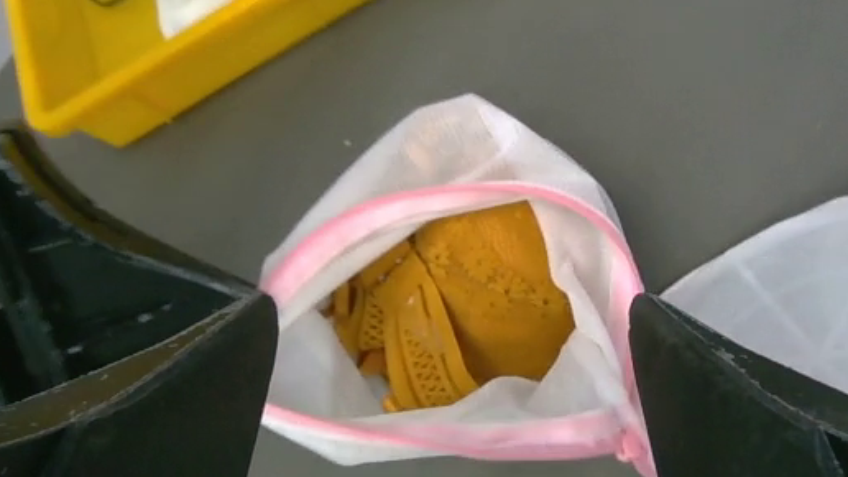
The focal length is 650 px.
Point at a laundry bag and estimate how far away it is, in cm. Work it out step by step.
Position in the image: (459, 155)
Opposite edges: (262, 286), (641, 286)
Apparent span = 641 - 262 = 379 px
Real span ≈ 16.2 cm
Distance = focal length * real span / apparent span = 650 * 16.2 / 379 = 27.8 cm
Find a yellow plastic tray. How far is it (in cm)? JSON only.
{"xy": [124, 92], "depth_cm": 39.4}
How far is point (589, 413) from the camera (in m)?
0.247
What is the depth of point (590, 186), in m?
0.272
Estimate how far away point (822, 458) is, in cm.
7.1
